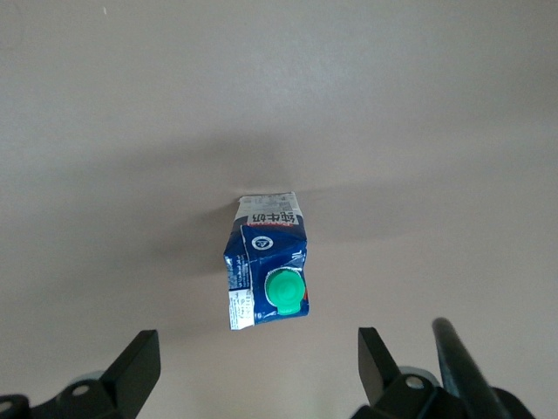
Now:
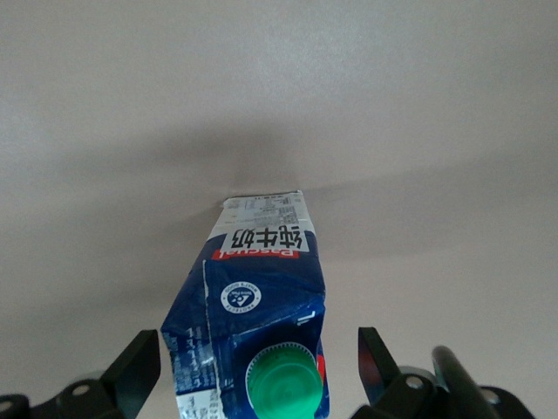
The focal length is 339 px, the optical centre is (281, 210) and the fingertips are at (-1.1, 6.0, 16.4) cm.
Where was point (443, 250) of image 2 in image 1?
[401, 236]
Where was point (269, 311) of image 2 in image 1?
[277, 249]
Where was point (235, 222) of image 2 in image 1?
[251, 210]
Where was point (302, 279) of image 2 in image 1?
[295, 235]
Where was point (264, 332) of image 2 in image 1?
[275, 259]
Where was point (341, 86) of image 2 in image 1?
[331, 101]
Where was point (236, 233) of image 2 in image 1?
[254, 215]
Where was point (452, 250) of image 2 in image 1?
[408, 236]
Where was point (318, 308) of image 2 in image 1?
[303, 248]
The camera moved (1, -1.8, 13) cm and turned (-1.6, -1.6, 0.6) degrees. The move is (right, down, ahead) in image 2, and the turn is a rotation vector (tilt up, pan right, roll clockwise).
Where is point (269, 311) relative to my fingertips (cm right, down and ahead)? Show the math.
Same point in image 1: (277, 249)
Lens distortion: small
Without the rotation = (277, 249) rotated by (1.6, 1.6, -0.6) degrees = (287, 239)
Disparity in y = 239 - 311 = -72 px
Pixels from centre = 239 - 210 = 29 px
Depth = (focal length × move down - pixels from centre × move ahead) / disparity = (339 × (-1.8) - 29 × 13) / (-72) = (-610.2 - 377) / (-72) = -987.2 / (-72) = 13.7 cm
Right of the camera = (x - centre x) × depth / focal length = (269 - 281) × 13.7 / 339 = -0.5 cm
Down from the camera = (y - centre y) × depth / focal length = (311 - 210) × 13.7 / 339 = 4.1 cm
From the fingertips = (right, down, depth) - fingertips = (-0.5, 4.1, 13.7) - (-1.1, 6.0, 16.4) = (0.6, -1.9, -2.7) cm
Between the fingers? no
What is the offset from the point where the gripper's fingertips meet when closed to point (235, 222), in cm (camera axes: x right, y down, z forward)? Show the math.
Same point in image 1: (251, 210)
Lens distortion: small
Without the rotation = (251, 210) rotated by (1.6, 1.6, -0.6) degrees = (260, 201)
Disparity in x = 260 - 235 = 25 px
Pixels from centre = 260 - 281 = -21 px
Depth = (focal length × move right - pixels from centre × move ahead) / disparity = (339 × 1 - (-21) × 13) / 25 = (339 - (-273)) / 25 = 612 / 25 = 24.5 cm
Right of the camera = (x - centre x) × depth / focal length = (235 - 281) × 24.5 / 339 = -3.3 cm
Down from the camera = (y - centre y) × depth / focal length = (222 - 210) × 24.5 / 339 = 0.9 cm
From the fingertips = (right, down, depth) - fingertips = (-3.3, 0.9, 24.5) - (-1.1, 6.0, 16.4) = (-2.2, -5.1, 8.1) cm
Between the fingers? no
